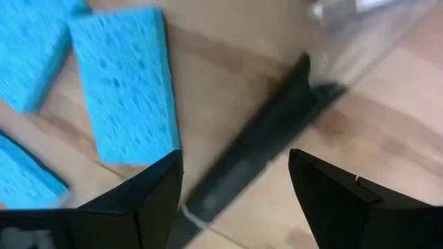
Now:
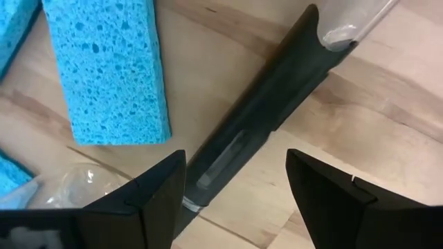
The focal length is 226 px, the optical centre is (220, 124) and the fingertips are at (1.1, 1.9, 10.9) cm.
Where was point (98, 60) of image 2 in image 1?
[119, 93]
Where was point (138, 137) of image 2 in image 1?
[153, 159]
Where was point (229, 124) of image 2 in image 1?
[235, 148]
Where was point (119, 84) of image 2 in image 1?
[136, 113]
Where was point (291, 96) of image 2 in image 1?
[290, 127]
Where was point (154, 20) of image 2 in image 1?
[167, 59]
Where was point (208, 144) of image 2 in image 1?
[215, 167]
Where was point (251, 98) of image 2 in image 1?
[254, 129]
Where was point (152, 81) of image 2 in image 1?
[164, 111]
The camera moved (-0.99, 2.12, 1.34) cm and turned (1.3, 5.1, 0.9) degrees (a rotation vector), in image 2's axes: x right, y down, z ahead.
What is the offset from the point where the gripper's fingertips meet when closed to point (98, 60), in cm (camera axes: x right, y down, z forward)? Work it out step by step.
In image 1: (119, 93)
Lens distortion: small
Without the rotation = (119, 93) rotated by (-1.3, -5.1, -0.9) degrees = (94, 99)
Disparity in y = 99 - 60 = 39 px
Pixels from centre = 99 - 124 = -25 px
Depth = (focal length * move down - pixels from centre * move ahead) / disparity = (226 * 2.12 - (-25) * 1.34) / 39 = (479.12 - (-33.5)) / 39 = 512.62 / 39 = 13.1 cm
Right of the camera = (x - centre x) * depth / focal length = (98 - 220) * 13.1 / 226 = -7.1 cm
Down from the camera = (y - centre y) * depth / focal length = (60 - 124) * 13.1 / 226 = -3.7 cm
From the fingertips = (right, down, depth) - fingertips = (-7.1, -3.7, 13.1) - (1.1, 1.9, 10.9) = (-8.2, -5.6, 2.2) cm
Between the fingers? no
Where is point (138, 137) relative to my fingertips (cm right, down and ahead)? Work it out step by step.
In image 1: (153, 159)
Lens distortion: small
Without the rotation = (153, 159) rotated by (-1.3, -5.1, -0.9) degrees = (131, 167)
Disparity in y = 167 - 137 = 30 px
Pixels from centre = 167 - 124 = 43 px
Depth = (focal length * move down - pixels from centre * move ahead) / disparity = (226 * 2.12 - 43 * 1.34) / 30 = (479.12 - 57.62) / 30 = 421.5 / 30 = 14.1 cm
Right of the camera = (x - centre x) * depth / focal length = (138 - 220) * 14.1 / 226 = -5.1 cm
Down from the camera = (y - centre y) * depth / focal length = (137 - 124) * 14.1 / 226 = 0.8 cm
From the fingertips = (right, down, depth) - fingertips = (-5.1, 0.8, 14.1) - (1.1, 1.9, 10.9) = (-6.2, -1.1, 3.2) cm
Between the fingers? no
